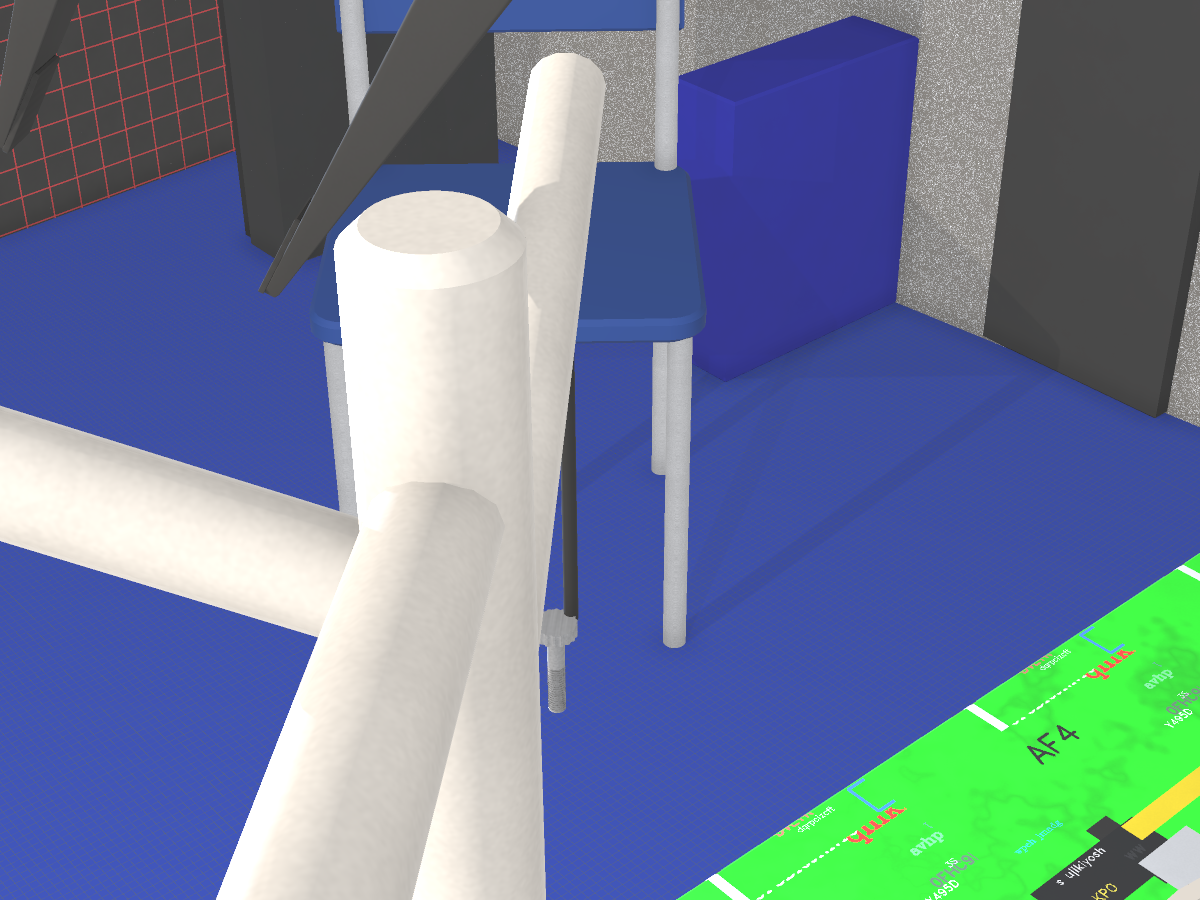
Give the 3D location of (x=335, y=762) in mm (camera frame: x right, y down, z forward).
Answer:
(-17, 20, 124)

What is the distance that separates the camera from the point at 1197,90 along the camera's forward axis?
2525mm

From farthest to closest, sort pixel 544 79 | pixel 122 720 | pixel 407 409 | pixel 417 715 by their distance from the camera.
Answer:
pixel 122 720 → pixel 544 79 → pixel 407 409 → pixel 417 715

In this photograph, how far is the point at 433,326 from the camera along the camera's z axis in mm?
151

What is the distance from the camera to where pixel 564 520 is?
0.300 meters

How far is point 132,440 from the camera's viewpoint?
2.753 metres

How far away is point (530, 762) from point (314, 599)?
2.7 cm

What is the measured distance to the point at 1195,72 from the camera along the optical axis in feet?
8.257

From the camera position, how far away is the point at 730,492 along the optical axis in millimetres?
2633

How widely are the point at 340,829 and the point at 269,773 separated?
0.011 metres

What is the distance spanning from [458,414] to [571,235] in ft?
0.297

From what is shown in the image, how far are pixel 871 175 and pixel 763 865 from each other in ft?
7.375

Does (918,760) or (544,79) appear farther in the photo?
(918,760)

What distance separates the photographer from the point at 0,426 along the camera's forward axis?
16.7 centimetres

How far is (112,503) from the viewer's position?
167 millimetres

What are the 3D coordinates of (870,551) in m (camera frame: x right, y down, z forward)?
(0.354, 0.133, 2.517)

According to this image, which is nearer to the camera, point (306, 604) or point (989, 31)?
point (306, 604)

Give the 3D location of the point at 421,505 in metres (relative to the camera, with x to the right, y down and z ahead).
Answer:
(-0.014, 0.004, 0.155)

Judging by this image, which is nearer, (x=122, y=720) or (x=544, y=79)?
(x=544, y=79)

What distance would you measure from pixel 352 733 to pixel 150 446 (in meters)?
2.686

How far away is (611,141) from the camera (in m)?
3.407

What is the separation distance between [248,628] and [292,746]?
2309mm

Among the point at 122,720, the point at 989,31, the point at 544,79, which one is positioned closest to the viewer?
the point at 544,79
